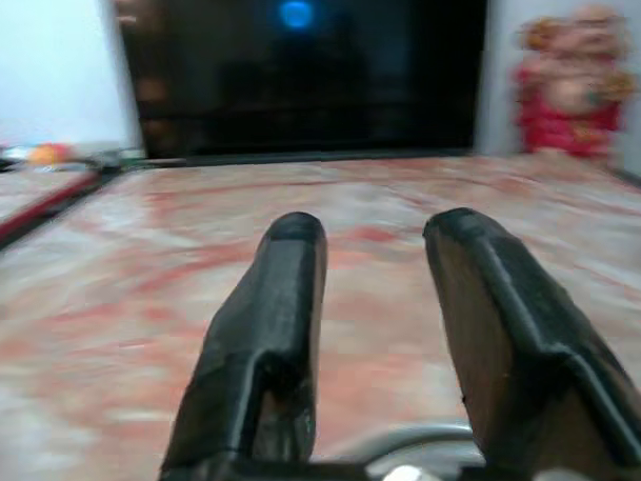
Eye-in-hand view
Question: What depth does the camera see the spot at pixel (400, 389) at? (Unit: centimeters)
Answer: roughly 28.3 cm

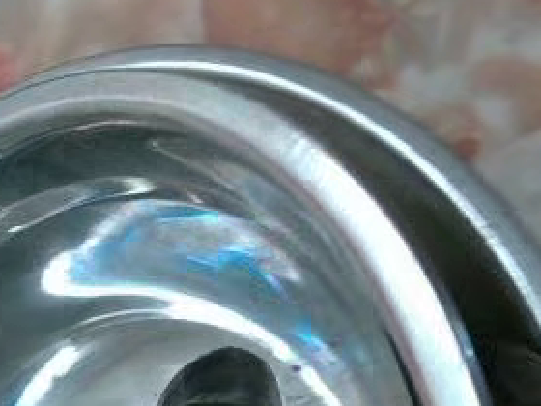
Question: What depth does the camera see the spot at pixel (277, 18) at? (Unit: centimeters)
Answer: roughly 18.6 cm

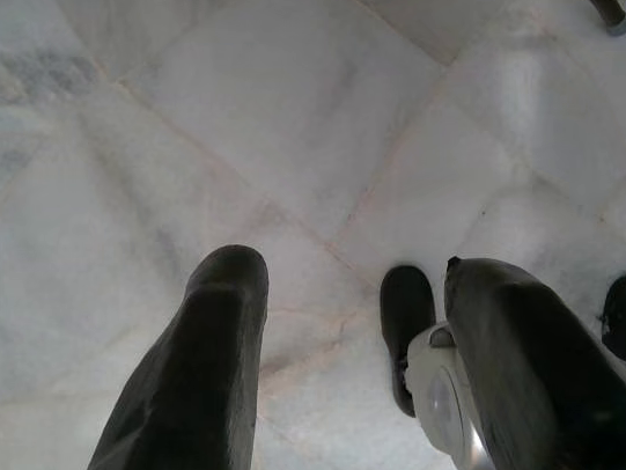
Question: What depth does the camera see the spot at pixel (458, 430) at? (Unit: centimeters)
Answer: roughly 30.4 cm

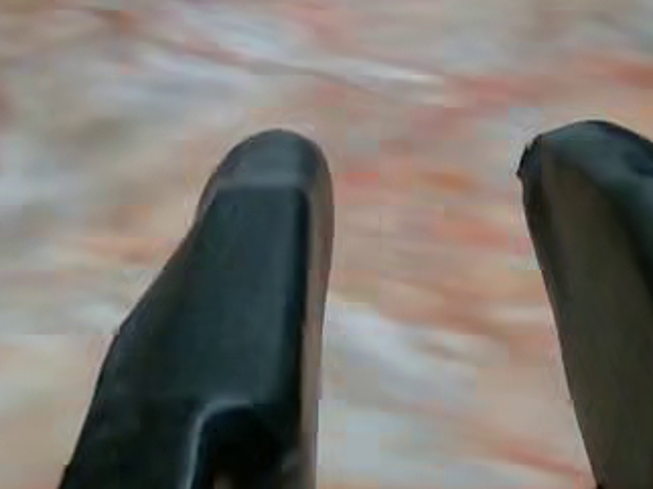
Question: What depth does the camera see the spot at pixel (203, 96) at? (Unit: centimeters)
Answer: roughly 59.4 cm

